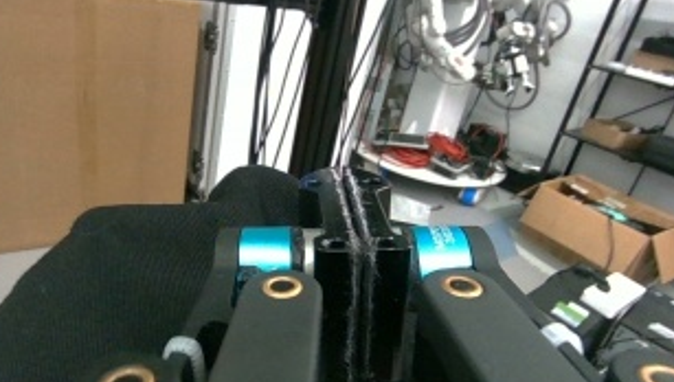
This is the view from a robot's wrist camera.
Q1. How far does the camera sit from the surface at (x=34, y=233) in m? Answer in JSON.
A1. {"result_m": 1.53}

Q2. Quick one: depth of the surface at (x=413, y=93) in m? Answer in JSON.
A2. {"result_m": 2.83}

Q3. I'd like the distance from the camera to the surface at (x=547, y=229). Report lengths in m. Answer in JSON.
A3. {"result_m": 2.30}

Q4. the surface at (x=429, y=18) further from lens than the surface at (x=227, y=117)
Answer in JSON.
A4. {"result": true}

